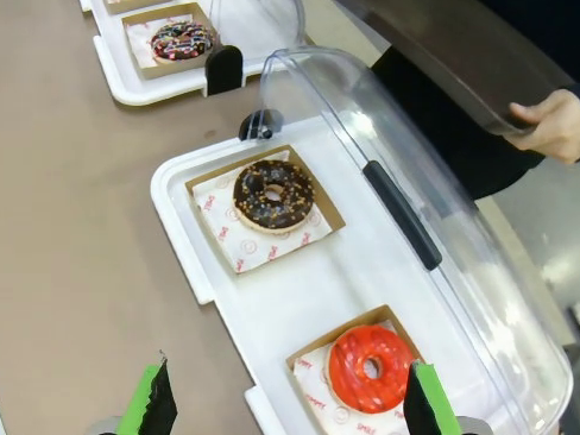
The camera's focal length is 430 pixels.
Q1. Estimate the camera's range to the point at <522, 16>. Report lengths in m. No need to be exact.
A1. 0.45

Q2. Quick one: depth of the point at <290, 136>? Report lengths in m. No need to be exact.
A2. 0.56

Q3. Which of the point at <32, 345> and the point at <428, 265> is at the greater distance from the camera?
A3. point at <32, 345>

